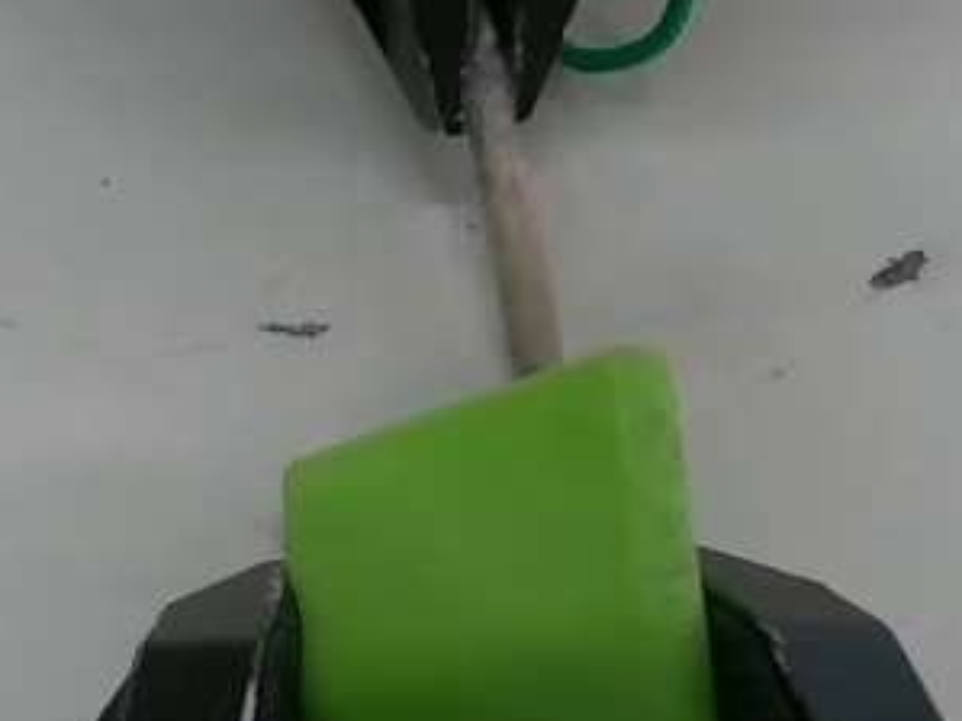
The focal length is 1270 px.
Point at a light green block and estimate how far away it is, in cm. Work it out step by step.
Pixel: (493, 590)
Endpoints: (304, 618), (699, 585)
Apparent span = √((699 - 304)² + (618 - 585)²) = 396 px
True span ≈ 2.7 cm
Depth = focal length × true span / apparent span = 1270 × 2.7 / 396 = 8.7 cm
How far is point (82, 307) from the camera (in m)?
0.112
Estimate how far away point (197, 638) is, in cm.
7.9
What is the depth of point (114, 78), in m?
0.120
